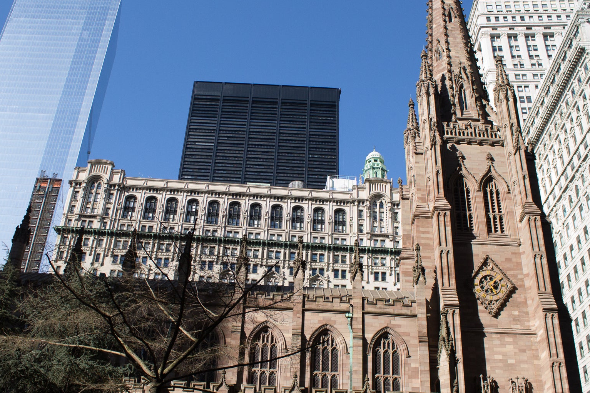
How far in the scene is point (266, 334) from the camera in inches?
1505

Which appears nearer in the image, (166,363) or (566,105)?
(166,363)

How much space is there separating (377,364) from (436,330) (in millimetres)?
4119

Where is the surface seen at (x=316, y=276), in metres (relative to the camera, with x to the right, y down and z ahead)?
(2.02, 7.69, 59.49)

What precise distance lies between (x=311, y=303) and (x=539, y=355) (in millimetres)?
13837

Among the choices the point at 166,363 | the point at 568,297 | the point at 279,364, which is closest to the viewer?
the point at 166,363

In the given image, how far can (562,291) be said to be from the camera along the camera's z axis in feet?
244

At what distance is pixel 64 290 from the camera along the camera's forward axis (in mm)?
28341

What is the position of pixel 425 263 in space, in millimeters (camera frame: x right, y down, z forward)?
(8399, 4317, 40243)

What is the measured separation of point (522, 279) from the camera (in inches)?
1579

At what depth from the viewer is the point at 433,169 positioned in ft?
141

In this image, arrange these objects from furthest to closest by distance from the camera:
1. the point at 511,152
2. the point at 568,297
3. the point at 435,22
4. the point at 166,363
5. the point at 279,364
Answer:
the point at 568,297, the point at 435,22, the point at 511,152, the point at 279,364, the point at 166,363

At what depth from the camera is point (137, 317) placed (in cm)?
2641

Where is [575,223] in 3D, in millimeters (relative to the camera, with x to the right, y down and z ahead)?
(32122, 3162, 71700)

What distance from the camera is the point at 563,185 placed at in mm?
76172

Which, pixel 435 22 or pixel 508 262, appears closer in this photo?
pixel 508 262

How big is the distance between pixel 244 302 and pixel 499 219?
20.8 metres

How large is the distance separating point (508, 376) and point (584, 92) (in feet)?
155

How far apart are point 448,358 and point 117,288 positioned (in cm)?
1940

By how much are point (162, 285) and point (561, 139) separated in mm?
60195

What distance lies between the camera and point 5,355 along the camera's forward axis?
24.2 metres

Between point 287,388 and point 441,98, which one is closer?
point 287,388

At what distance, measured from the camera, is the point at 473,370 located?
36.2 meters
